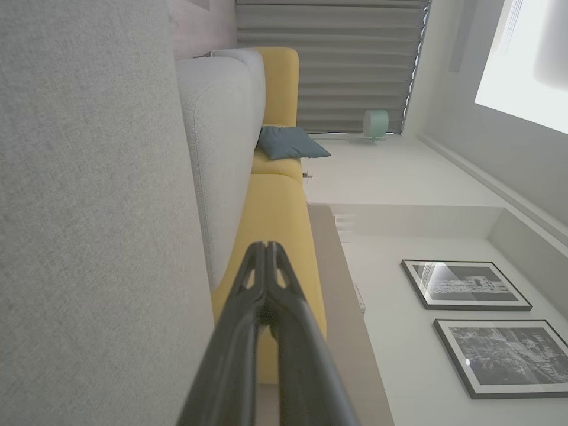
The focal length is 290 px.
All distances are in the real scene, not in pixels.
Point (65, 404) lies at a distance from point (396, 205) of about 7.3 ft.
The distance separating point (39, 255) and point (300, 55) is roughly 12.5 ft.
Between point (396, 205) and point (543, 363), the one lying at greater depth is point (396, 205).
Point (300, 55) has a depth from the camera of 11.3 ft.
